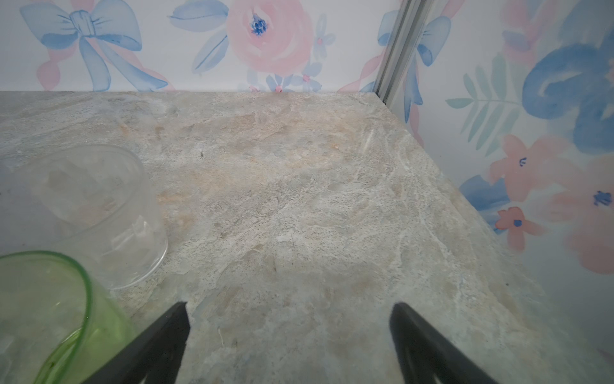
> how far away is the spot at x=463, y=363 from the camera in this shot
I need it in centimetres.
about 6.1 cm
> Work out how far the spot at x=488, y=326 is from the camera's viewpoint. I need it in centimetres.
about 16.7 cm
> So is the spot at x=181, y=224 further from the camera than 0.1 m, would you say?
yes
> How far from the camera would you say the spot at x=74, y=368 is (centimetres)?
about 7.6 cm
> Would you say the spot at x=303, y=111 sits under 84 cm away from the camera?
yes
